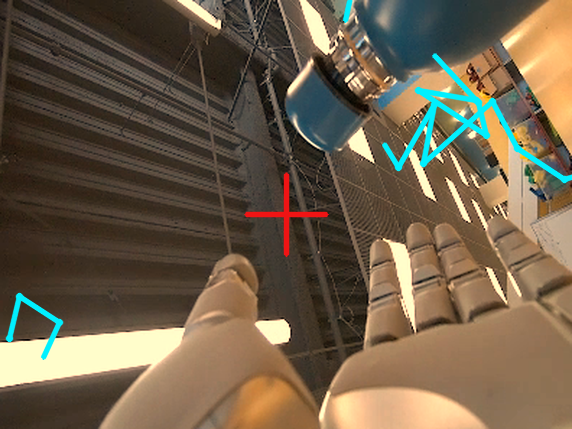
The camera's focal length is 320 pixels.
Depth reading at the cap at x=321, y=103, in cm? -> 17 centimeters
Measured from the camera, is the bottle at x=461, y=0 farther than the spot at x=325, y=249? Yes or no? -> No
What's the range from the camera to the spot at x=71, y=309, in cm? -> 248 centimeters
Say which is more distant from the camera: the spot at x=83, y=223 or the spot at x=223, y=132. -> The spot at x=223, y=132
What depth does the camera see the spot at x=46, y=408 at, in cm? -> 204 centimeters
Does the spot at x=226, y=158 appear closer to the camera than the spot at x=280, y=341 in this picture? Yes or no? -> No
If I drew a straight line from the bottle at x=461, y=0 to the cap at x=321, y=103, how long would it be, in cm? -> 7 centimeters
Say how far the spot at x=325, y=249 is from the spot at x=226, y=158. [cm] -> 166 centimeters
